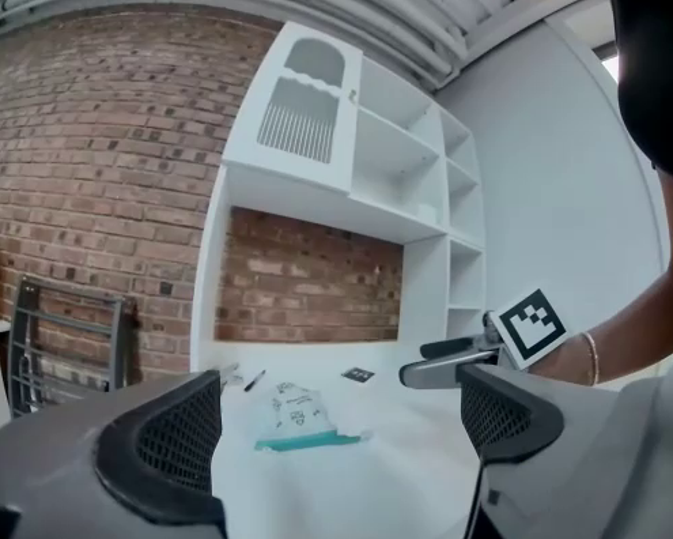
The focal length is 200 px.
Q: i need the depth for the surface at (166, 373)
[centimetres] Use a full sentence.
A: The surface at (166, 373) is at a depth of 52.9 centimetres.
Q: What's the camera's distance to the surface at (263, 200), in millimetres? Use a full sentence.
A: The distance between the lens and the surface at (263, 200) is 563 millimetres.
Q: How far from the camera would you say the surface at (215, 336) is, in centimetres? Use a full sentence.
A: The estimated depth of the surface at (215, 336) from the camera is 60.7 centimetres.
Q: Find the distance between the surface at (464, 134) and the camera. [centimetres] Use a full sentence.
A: Looking through the camera, the surface at (464, 134) is about 86.1 centimetres away.
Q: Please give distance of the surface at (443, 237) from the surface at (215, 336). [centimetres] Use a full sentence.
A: The distance from the surface at (443, 237) to the surface at (215, 336) is 85.6 centimetres.
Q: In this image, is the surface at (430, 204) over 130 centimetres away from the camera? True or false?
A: false
